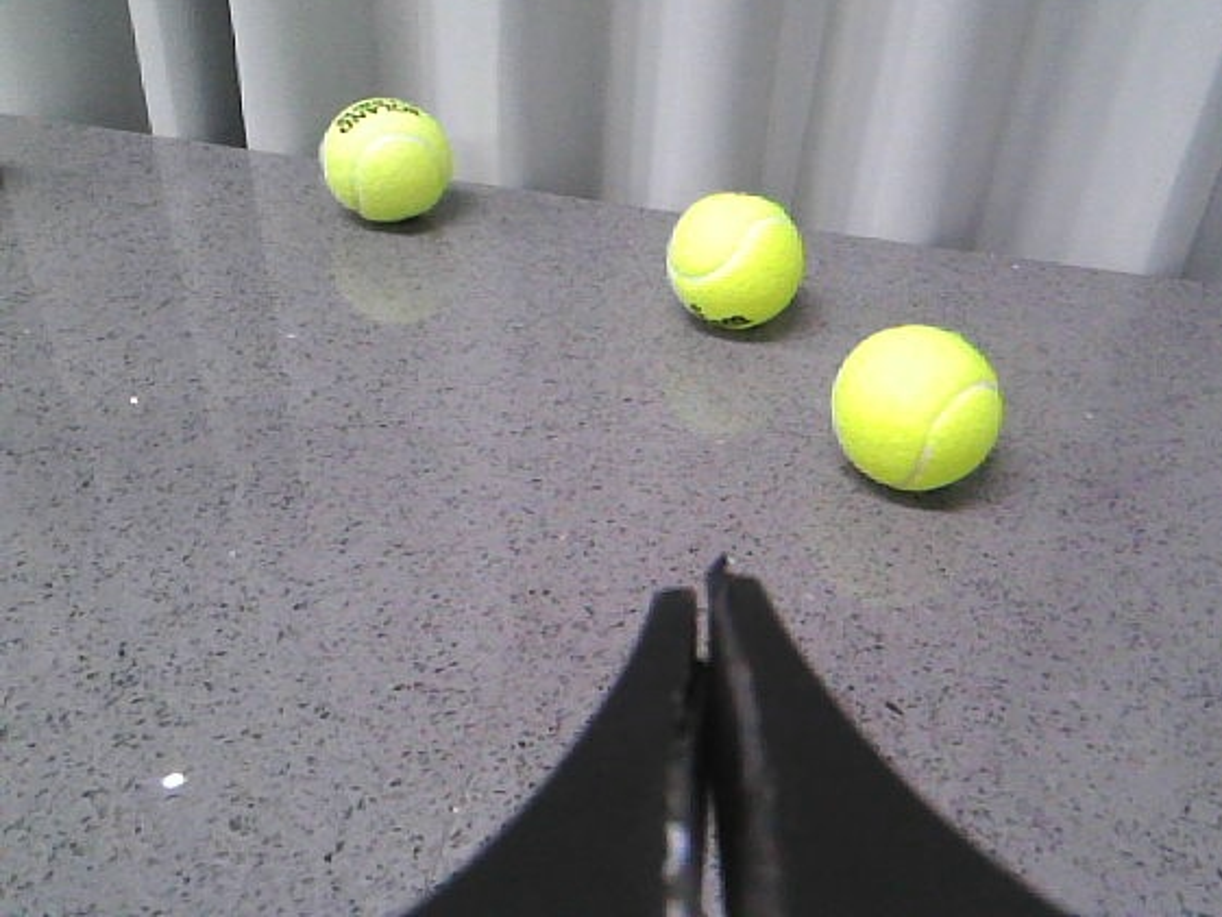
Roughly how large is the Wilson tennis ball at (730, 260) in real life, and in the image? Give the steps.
True span ~ 6.6 cm
Opposite edges: (667, 260), (802, 260)
Apparent span = 802 - 667 = 135 px
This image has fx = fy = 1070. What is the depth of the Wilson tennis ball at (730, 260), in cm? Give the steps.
Depth = focal length * true span / apparent span = 1070 * 6.6 / 135 = 52.3 cm
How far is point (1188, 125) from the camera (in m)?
0.60
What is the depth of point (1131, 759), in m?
0.34
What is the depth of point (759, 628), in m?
0.10
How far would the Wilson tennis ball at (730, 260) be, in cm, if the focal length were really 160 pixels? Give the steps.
Depth = focal length * true span / apparent span = 160 * 6.6 / 135 = 7.8 cm
